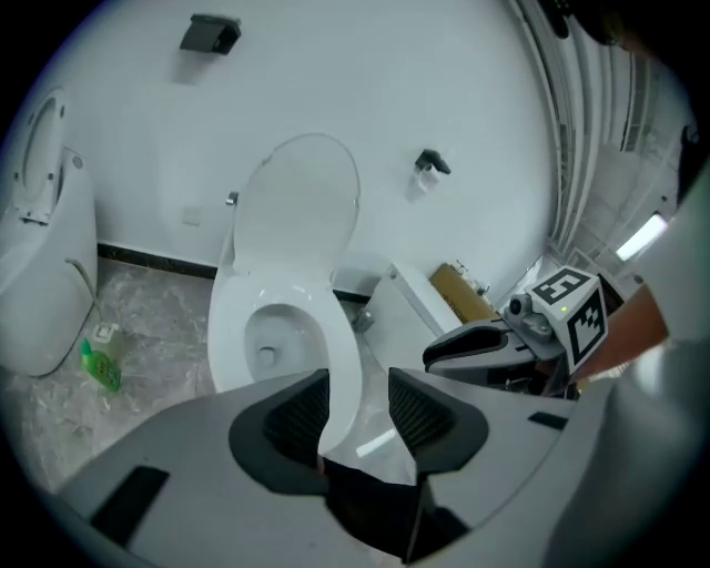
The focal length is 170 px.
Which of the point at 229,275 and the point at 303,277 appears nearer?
the point at 229,275

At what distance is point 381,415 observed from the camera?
0.736 meters

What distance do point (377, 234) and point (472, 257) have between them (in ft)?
3.903

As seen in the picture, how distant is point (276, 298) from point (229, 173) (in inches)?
22.69

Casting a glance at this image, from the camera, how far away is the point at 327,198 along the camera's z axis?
0.462 metres

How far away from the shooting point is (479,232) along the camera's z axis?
128.8 centimetres

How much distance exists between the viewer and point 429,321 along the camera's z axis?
2.476 ft

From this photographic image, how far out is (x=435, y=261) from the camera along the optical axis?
4.450ft

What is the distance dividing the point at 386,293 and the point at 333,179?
27.78 inches

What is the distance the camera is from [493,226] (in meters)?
1.292

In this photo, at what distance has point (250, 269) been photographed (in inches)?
16.77

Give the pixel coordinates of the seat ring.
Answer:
(338, 333)

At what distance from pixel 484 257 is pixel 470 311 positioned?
86.9cm

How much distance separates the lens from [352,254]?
1.034 meters

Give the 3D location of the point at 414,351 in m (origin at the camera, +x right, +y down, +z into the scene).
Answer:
(0.300, 0.336, 0.809)

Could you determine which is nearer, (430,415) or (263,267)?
(430,415)

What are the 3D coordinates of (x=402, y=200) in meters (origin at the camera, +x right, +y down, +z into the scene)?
(0.261, -0.489, 0.874)

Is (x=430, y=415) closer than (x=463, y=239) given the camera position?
Yes
